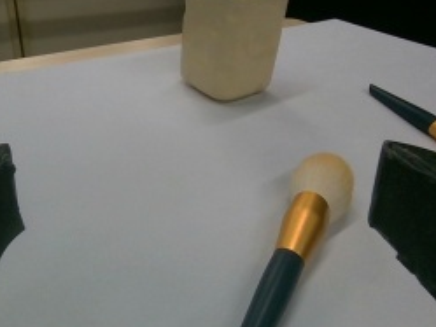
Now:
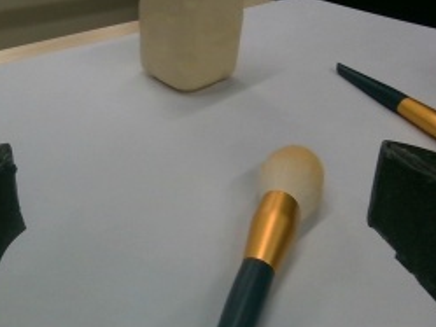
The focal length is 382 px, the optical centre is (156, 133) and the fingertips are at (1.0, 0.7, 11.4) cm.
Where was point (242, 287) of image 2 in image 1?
[271, 277]
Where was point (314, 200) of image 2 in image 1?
[343, 203]
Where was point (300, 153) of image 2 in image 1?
[332, 159]
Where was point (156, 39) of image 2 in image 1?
[198, 50]
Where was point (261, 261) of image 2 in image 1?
[293, 252]
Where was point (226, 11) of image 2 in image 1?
[266, 28]
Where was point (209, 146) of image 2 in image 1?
[243, 151]
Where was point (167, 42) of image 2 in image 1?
[207, 54]
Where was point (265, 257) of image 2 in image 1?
[296, 249]
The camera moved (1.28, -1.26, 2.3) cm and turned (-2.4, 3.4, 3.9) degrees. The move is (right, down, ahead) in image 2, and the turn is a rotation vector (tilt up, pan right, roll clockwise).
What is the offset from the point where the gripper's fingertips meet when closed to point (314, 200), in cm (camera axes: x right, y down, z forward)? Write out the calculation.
Same point in image 1: (343, 203)
Lens distortion: small
Without the rotation = (343, 203) rotated by (2.4, -3.4, -3.9) degrees = (318, 173)
Shift in y = 173 - 200 = -27 px
Pixels from centre = 173 - 133 = 40 px
Depth = (focal length · move down - pixels from centre · move ahead) / shift = (382 · (-1.26) - 40 · 2.3) / (-27) = (-481.32 - 92) / (-27) = -573.32 / (-27) = 21.2 cm
Right of the camera = (x - centre x) · depth / focal length = (314 - 156) · 21.2 / 382 = 8.8 cm
Down from the camera = (y - centre y) · depth / focal length = (200 - 133) · 21.2 / 382 = 3.7 cm
From the fingertips = (right, down, depth) - fingertips = (8.8, 3.7, 21.2) - (1.0, 0.7, 11.4) = (7.8, 3.0, 9.8) cm
Between the fingers? no
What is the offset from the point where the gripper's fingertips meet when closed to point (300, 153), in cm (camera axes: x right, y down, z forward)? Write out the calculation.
Same point in image 1: (332, 159)
Lens distortion: small
Without the rotation = (332, 159) rotated by (2.4, -3.4, -3.9) degrees = (306, 132)
Shift in y = 132 - 153 = -21 px
Pixels from centre = 132 - 133 = -1 px
Depth = (focal length · move down - pixels from centre · move ahead) / shift = (382 · (-1.26) - (-1) · 2.3) / (-21) = (-481.32 - (-2.3)) / (-21) = -479.02 / (-21) = 22.8 cm
Right of the camera = (x - centre x) · depth / focal length = (300 - 156) · 22.8 / 382 = 8.6 cm
Down from the camera = (y - centre y) · depth / focal length = (153 - 133) · 22.8 / 382 = 1.2 cm
From the fingertips = (right, down, depth) - fingertips = (8.6, 1.2, 22.8) - (1.0, 0.7, 11.4) = (7.6, 0.5, 11.4) cm
Between the fingers? no
